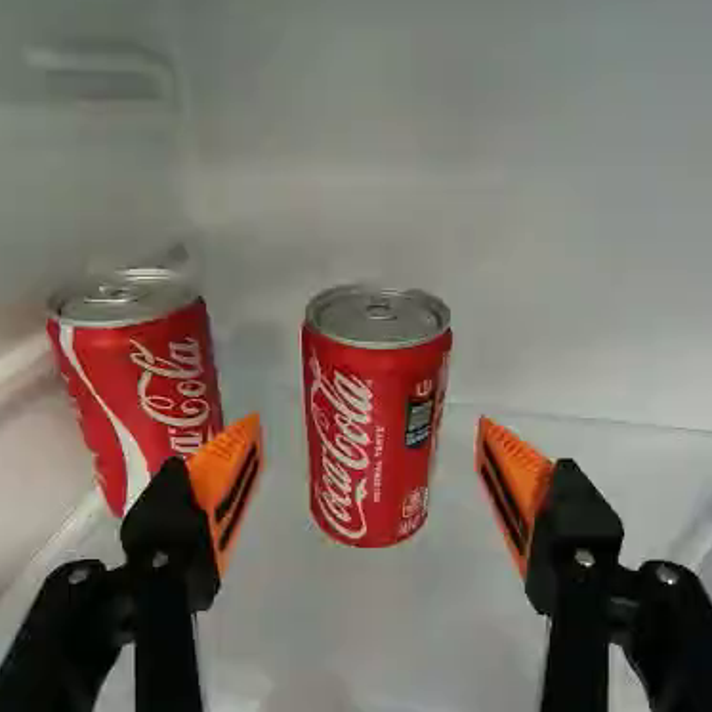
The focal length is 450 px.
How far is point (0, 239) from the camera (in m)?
0.163
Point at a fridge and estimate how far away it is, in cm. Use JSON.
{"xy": [632, 115], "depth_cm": 22.3}
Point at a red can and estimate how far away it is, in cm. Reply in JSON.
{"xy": [375, 344], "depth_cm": 15.6}
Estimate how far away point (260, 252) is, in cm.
28.1
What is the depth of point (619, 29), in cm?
20.8
